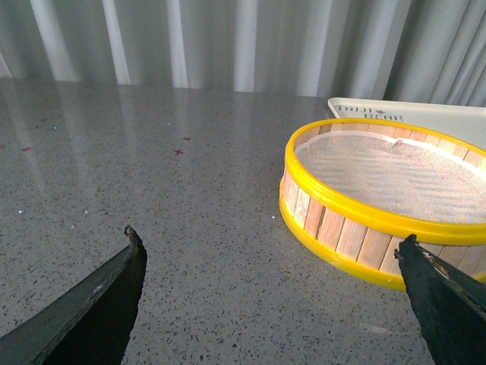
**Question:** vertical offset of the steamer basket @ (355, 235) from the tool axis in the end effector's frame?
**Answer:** 8.2 centimeters down.

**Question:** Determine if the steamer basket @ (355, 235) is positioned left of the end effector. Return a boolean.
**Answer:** False

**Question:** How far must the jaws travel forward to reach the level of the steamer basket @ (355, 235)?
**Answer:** 10.9 centimeters.

